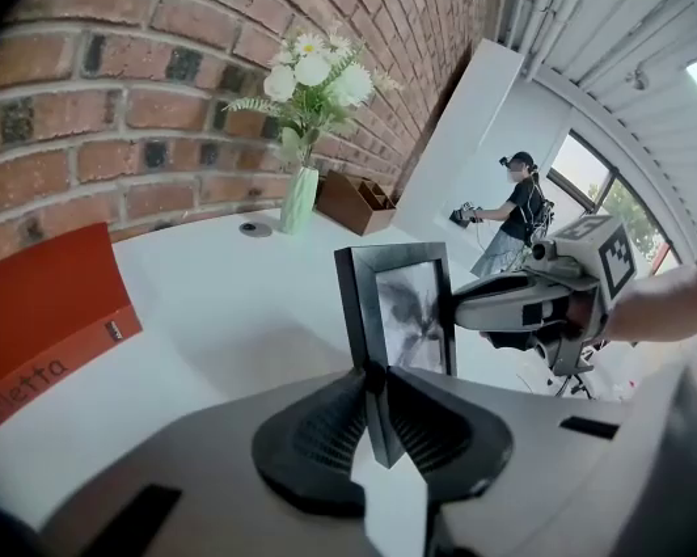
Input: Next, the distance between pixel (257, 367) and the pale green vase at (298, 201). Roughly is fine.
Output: Roughly 26 centimetres.
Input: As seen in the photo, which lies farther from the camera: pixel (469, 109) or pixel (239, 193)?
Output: Pixel (469, 109).
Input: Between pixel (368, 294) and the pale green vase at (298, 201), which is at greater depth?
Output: The pale green vase at (298, 201).
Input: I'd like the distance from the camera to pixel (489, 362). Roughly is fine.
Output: Roughly 28 centimetres.
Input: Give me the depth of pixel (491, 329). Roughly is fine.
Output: Roughly 14 centimetres.
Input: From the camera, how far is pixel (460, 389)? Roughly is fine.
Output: Roughly 7 centimetres.
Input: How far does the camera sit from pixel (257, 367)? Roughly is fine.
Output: Roughly 17 centimetres.
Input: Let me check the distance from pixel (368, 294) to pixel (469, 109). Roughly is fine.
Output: Roughly 124 centimetres.
